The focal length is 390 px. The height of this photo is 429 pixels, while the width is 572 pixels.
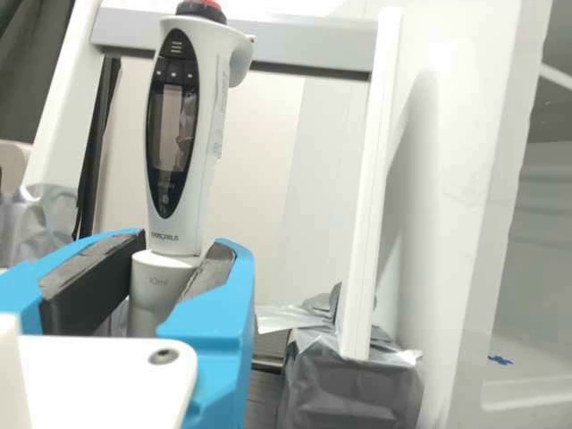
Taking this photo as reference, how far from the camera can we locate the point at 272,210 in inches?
43.85

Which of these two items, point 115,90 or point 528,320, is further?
point 115,90

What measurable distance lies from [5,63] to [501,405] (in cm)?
116.6

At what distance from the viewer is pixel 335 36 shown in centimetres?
33.6

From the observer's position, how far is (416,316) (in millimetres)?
332

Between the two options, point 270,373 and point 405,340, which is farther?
point 270,373

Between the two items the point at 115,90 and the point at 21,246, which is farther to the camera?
the point at 115,90

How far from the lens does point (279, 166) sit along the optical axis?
43.65 inches

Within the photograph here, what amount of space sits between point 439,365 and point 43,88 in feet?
3.716

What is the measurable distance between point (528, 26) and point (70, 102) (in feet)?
1.203

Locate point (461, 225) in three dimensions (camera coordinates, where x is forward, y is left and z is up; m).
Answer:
(0.302, -0.132, -0.009)

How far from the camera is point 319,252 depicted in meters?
0.464

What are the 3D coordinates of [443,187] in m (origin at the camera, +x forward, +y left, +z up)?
(0.321, -0.126, 0.022)

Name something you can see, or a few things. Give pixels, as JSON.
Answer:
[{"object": "pipette", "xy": [206, 169]}, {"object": "screen", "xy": [172, 125]}, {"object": "red button", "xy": [204, 4]}]

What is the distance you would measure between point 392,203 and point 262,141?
0.785m

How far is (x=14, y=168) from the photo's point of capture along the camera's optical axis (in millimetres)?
323

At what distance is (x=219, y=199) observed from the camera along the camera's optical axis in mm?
1134

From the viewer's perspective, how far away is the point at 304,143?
0.579 m
